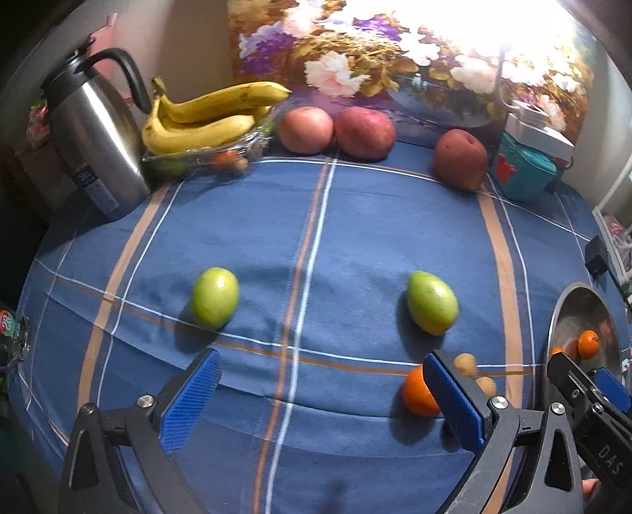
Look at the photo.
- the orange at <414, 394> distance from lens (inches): 5.5
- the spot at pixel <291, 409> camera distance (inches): 6.4
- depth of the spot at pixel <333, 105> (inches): 11.2
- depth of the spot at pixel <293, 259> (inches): 8.6
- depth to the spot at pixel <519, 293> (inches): 7.6
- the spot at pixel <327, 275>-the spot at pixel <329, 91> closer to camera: spot at pixel <327, 275>
